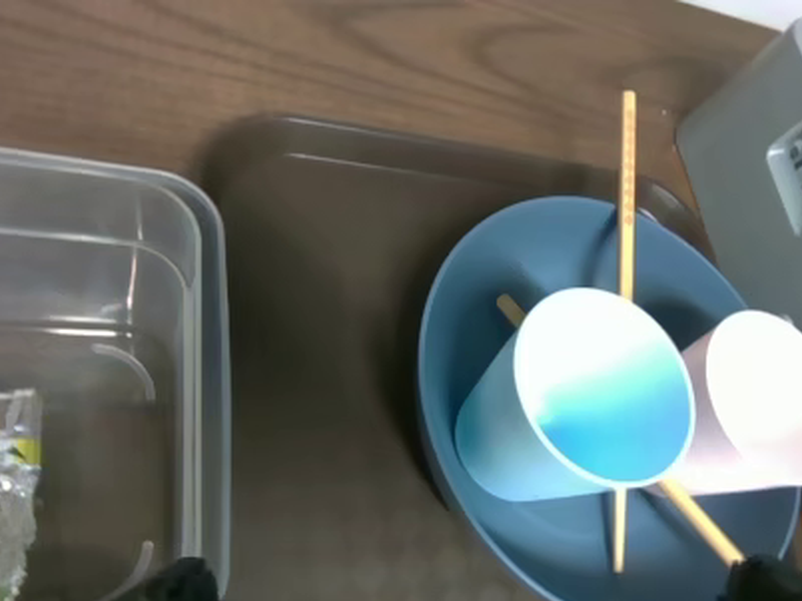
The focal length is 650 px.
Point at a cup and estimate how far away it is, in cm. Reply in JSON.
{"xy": [573, 420], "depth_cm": 30.1}
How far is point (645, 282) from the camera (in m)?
0.35
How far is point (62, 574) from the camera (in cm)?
22.0
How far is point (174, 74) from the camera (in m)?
0.32
